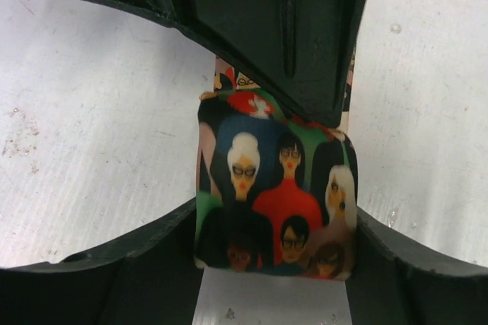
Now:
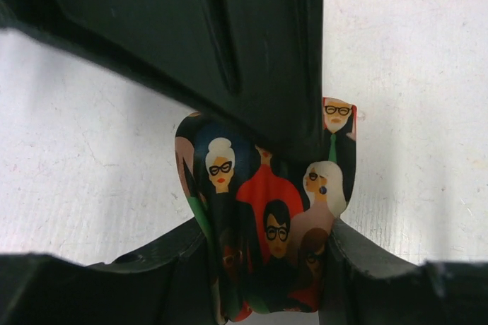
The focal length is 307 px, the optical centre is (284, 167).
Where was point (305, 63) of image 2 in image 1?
moved
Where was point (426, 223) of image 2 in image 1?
[444, 138]
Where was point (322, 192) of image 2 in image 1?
moved
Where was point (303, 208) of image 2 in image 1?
moved
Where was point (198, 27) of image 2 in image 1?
moved
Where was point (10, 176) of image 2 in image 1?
[49, 38]
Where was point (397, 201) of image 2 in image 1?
[420, 113]
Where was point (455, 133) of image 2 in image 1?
[486, 58]
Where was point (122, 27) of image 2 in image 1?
moved
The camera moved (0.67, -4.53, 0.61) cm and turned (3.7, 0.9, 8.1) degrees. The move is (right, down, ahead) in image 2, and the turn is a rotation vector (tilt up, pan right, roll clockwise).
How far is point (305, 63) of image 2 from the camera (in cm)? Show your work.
In image 1: it moved, so can't triangulate
Depth: about 7.7 cm
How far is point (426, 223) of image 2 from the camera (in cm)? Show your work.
In image 1: (444, 138)
Lens distortion: small
Corrected for the turn = (444, 138) rotated by (-3.7, -0.9, -8.1) degrees = (433, 136)
Shift in y = 136 - 223 = -87 px
Pixels from centre = 136 - 167 = -31 px
Depth = (focal length * move down - pixels from centre * move ahead) / shift = (307 * (-4.53) - (-31) * 0.61) / (-87) = (-1390.71 - (-18.91)) / (-87) = -1371.8 / (-87) = 15.8 cm
